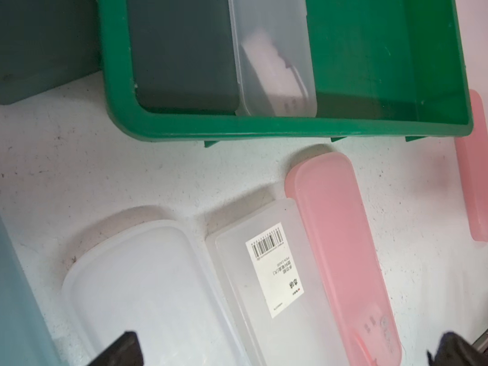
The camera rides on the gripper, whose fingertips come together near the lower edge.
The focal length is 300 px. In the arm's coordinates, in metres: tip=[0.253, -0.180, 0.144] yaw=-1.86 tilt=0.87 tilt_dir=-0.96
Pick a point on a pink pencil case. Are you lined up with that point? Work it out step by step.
Pink pencil case: pixel (320, 180)
Spot straight below the gripper: (172, 291)
Gap right in the picture: about 0.120 m
Gap up in the picture: about 0.076 m
Picture right, in the arm's axes = (cos(yaw), sin(yaw)) = (cos(-1.86), sin(-1.86)) = (-0.285, -0.958)
Picture up, in the arm's axes = (-sin(yaw), cos(yaw)) = (0.958, -0.285)
Move = gap right * picture right + gap up * picture up = 0.120 * (-0.285, -0.958) + 0.076 * (0.958, -0.285) = (0.039, -0.137) m
Goal = tip + move = (0.253, -0.180) + (0.039, -0.137) = (0.292, -0.317) m
Length of the move = sqrt(0.039^2 + (-0.137)^2) = 0.142 m
Lined up (within 0.02 m)? 0.142 >= 0.02, so no
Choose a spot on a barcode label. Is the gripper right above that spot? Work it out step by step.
Barcode label: pixel (268, 249)
Spot straight below the gripper: (172, 291)
Gap right in the picture: about 0.062 m
Gap up in the picture: about 0.024 m
Picture right, in the arm's axes = (cos(yaw), sin(yaw)) = (cos(-1.86), sin(-1.86)) = (-0.285, -0.958)
Picture up, in the arm's axes = (-sin(yaw), cos(yaw)) = (0.958, -0.285)
Move = gap right * picture right + gap up * picture up = 0.062 * (-0.285, -0.958) + 0.024 * (0.958, -0.285) = (0.005, -0.066) m
Goal = tip + move = (0.253, -0.180) + (0.005, -0.066) = (0.258, -0.246) m
Length of the move = sqrt(0.005^2 + (-0.066)^2) = 0.066 m
Lined up (within 0.02 m)? 0.066 >= 0.02, so no
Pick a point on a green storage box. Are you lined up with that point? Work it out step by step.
Green storage box: pixel (386, 54)
Spot straight below the gripper: (172, 291)
Gap right in the picture: about 0.237 m
Gap up in the picture: about 0.233 m
Picture right, in the arm's axes = (cos(yaw), sin(yaw)) = (cos(-1.86), sin(-1.86)) = (-0.285, -0.958)
Picture up, in the arm's axes = (-sin(yaw), cos(yaw)) = (0.958, -0.285)
Move = gap right * picture right + gap up * picture up = 0.237 * (-0.285, -0.958) + 0.233 * (0.958, -0.285) = (0.156, -0.293) m
Goal = tip + move = (0.253, -0.180) + (0.156, -0.293) = (0.409, -0.473) m
Length of the move = sqrt(0.156^2 + (-0.293)^2) = 0.332 m
Lined up (within 0.02 m)? 0.332 >= 0.02, so no
